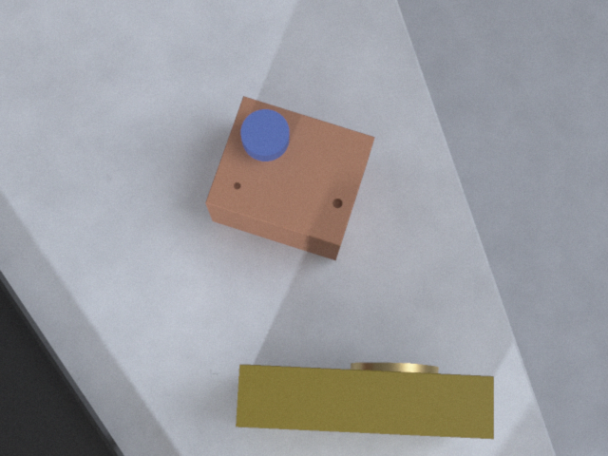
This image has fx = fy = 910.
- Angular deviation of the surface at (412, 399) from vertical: 90°
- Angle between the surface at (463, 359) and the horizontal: 0°
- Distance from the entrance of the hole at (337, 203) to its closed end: 5 millimeters
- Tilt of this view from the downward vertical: 12°
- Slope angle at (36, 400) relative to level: 0°
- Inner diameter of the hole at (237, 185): 4 millimeters
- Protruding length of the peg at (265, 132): 12 millimeters
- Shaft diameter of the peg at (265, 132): 28 millimeters
